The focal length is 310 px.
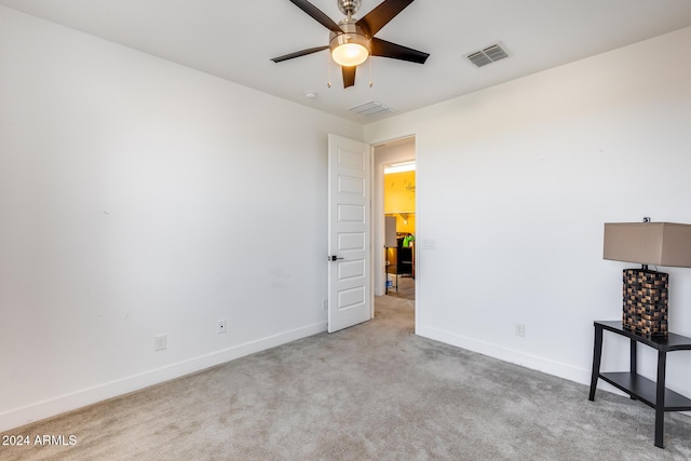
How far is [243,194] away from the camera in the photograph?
10.5 ft

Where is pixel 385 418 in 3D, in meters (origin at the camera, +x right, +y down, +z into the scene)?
(0.28, 1.31, 2.14)

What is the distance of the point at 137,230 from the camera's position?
100 inches

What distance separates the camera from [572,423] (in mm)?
2080

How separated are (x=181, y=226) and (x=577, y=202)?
11.5 feet

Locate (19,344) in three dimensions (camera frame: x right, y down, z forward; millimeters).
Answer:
(-2200, 773, 2082)

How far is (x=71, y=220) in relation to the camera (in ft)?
7.43

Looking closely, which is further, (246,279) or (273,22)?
(246,279)

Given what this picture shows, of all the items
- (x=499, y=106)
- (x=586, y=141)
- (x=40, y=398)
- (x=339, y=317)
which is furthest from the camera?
(x=339, y=317)

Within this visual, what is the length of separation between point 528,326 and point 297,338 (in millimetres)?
2442

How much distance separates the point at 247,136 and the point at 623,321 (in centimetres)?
361

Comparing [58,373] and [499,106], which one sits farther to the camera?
[499,106]

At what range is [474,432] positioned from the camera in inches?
78.6

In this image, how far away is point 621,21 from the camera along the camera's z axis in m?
2.13

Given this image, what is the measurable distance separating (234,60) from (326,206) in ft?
6.24

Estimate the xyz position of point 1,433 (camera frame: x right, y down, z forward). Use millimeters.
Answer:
(-2229, 1316, 1997)

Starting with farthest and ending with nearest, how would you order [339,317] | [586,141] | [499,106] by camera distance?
[339,317] → [499,106] → [586,141]

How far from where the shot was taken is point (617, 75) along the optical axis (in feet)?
8.14

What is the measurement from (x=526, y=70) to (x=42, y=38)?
384cm

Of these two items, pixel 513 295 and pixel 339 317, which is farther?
pixel 339 317

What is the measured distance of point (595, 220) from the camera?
8.43 ft

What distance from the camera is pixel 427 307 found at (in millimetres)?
3730

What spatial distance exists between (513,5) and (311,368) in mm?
3216
